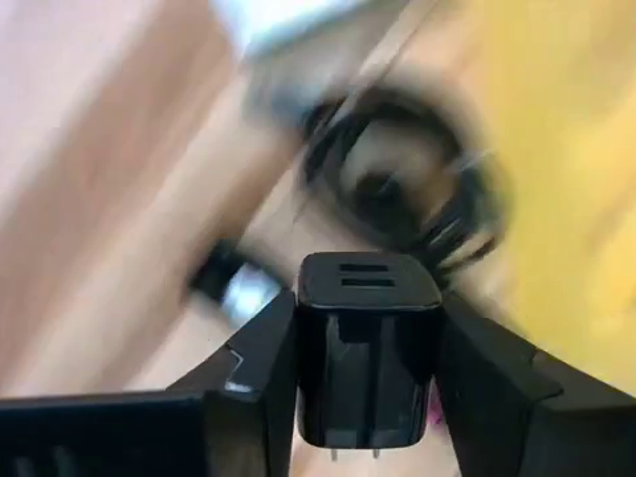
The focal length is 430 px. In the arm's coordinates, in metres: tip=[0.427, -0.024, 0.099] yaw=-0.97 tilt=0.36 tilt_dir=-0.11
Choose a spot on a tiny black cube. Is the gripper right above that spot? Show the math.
Tiny black cube: pixel (362, 347)
Where the gripper would land: (377, 317)
Error right in the image: about -0.011 m
Error up in the image: about 0.000 m
Image right, in the arm's axes = (cos(yaw), sin(yaw)) = (cos(-0.97), sin(-0.97)) = (0.565, -0.825)
Image up, in the arm's axes = (-sin(yaw), cos(yaw)) = (0.825, 0.565)
Move = error right * image right + error up * image up = -0.011 * (0.565, -0.825) + 0.000 * (0.825, 0.565) = (-0.006, 0.009) m
Target = tip + move = (0.427, -0.024) + (-0.006, 0.009) = (0.421, -0.015) m
Distance to move = sqrt((-0.006)^2 + 0.009^2) = 0.011 m
Lined up (within 0.02 m)? 0.011 < 0.02, so yes
